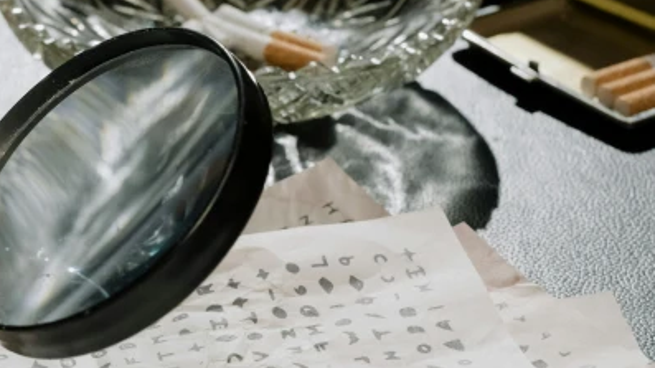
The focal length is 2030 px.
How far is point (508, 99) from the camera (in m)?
0.734
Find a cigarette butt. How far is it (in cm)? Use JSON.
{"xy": [258, 45], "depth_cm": 71.3}
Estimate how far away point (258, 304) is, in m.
0.618
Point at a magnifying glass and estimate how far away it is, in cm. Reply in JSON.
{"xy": [108, 192], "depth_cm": 56.4}
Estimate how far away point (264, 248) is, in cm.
63.6
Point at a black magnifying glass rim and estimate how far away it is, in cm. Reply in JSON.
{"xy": [172, 259], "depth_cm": 51.1}
